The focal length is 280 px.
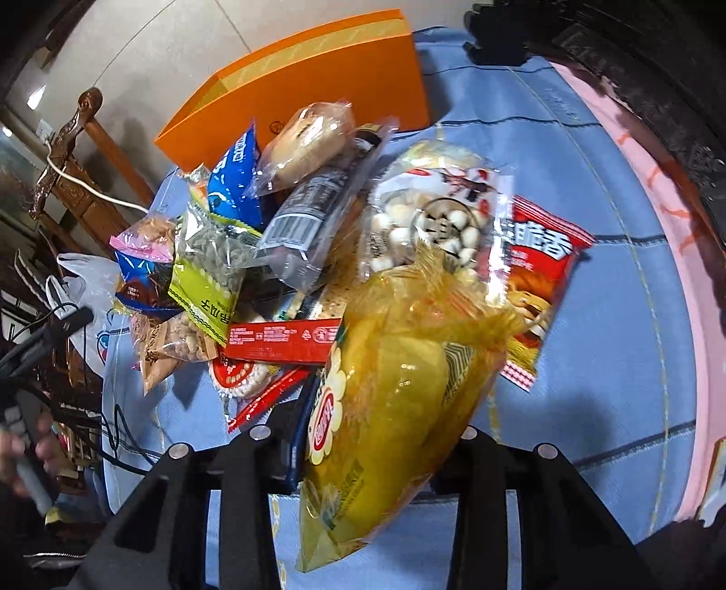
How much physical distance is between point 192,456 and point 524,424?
6.91 inches

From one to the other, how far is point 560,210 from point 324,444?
24.1 cm

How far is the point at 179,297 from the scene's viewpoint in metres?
0.21

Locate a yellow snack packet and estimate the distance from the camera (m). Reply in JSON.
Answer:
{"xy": [390, 409], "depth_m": 0.050}

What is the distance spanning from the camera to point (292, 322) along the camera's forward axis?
173mm

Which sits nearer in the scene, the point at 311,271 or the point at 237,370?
the point at 311,271

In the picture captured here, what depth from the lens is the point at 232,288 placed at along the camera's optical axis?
0.580ft

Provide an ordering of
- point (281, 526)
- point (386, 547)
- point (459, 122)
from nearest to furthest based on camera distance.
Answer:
point (386, 547) → point (281, 526) → point (459, 122)

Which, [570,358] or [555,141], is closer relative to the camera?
[570,358]

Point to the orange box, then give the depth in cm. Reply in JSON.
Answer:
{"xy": [318, 91], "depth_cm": 21.1}

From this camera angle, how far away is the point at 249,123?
241 mm

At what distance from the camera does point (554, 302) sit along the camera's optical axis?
14.8cm

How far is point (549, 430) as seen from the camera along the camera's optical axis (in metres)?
0.14

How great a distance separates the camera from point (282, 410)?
88mm

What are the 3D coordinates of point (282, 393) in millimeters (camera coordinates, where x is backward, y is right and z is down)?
(-190, -59, 61)

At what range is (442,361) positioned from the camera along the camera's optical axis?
51 millimetres

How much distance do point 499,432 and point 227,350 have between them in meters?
0.20

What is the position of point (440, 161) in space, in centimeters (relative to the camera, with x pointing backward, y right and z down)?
(-17.3, 5.4, -10.4)

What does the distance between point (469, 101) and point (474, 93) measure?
28 millimetres
